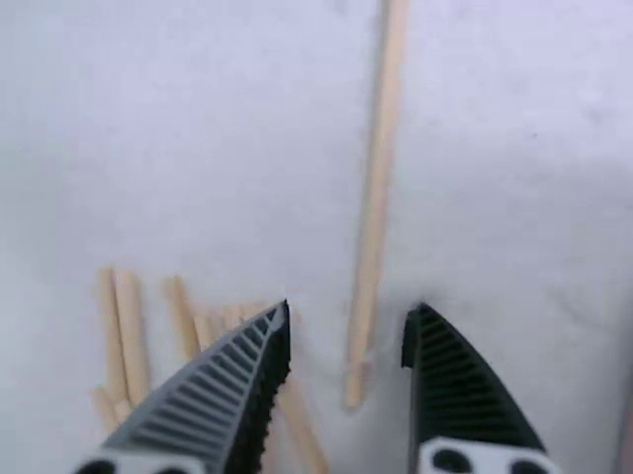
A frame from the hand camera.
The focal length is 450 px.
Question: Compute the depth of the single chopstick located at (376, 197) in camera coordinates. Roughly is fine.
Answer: roughly 0.12 metres

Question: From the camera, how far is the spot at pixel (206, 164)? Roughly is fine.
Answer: roughly 0.13 metres

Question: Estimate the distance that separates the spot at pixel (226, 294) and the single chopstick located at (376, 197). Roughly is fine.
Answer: roughly 0.05 metres

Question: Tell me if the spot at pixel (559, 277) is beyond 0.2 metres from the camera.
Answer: no

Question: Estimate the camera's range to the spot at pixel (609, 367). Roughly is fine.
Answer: roughly 0.12 metres

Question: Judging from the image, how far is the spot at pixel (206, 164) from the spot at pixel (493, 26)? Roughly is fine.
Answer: roughly 0.09 metres

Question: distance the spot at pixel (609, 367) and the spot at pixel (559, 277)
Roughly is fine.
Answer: roughly 0.03 metres

